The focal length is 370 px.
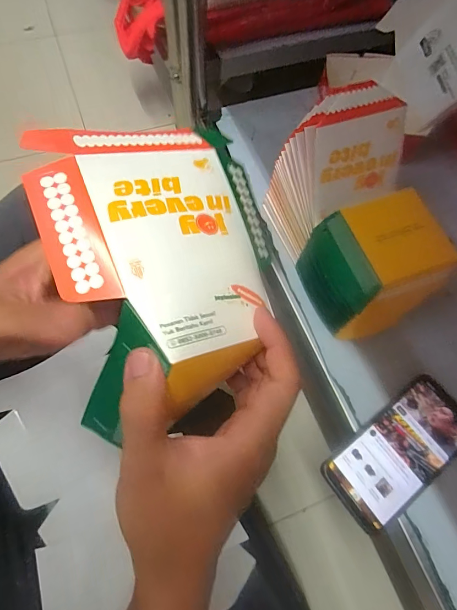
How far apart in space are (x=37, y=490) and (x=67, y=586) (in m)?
0.096

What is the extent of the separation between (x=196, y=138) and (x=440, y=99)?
433 millimetres

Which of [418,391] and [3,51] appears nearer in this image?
[418,391]

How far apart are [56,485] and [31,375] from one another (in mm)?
122

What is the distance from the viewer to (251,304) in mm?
254

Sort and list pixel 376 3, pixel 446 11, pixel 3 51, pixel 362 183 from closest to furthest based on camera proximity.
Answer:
pixel 362 183 → pixel 446 11 → pixel 376 3 → pixel 3 51

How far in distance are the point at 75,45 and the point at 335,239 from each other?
40.35 inches

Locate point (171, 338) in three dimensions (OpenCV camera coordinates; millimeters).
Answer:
(-32, 18, 211)

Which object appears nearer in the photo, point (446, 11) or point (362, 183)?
point (362, 183)

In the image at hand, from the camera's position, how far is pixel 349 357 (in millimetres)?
454

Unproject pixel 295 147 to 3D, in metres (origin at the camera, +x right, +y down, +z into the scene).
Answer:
(0.075, -0.174, 0.407)

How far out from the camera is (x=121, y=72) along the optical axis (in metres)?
1.004

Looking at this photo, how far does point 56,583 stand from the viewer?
356 millimetres

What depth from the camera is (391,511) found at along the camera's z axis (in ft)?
1.253

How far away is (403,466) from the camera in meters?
0.402

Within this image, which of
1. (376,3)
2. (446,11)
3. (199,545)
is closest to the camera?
(199,545)

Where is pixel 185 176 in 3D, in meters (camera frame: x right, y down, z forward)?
(-0.032, -0.094, 0.269)

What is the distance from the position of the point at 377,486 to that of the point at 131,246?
0.348 meters

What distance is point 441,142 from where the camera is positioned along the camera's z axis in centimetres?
57.1

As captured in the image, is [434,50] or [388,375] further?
[434,50]

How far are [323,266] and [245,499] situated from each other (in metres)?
0.269

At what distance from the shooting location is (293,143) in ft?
1.336

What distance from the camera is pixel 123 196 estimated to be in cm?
24.2
